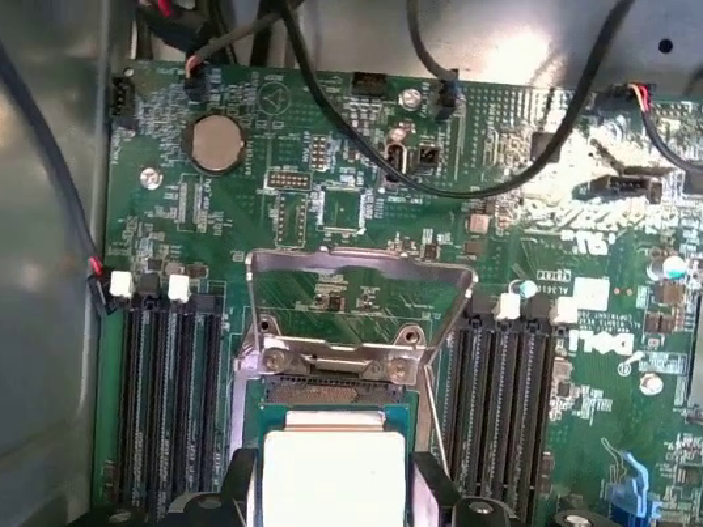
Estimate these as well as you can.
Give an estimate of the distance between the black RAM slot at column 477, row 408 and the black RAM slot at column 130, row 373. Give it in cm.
Around 13.3 centimeters.

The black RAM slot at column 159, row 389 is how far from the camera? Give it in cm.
Around 19.5 centimeters.

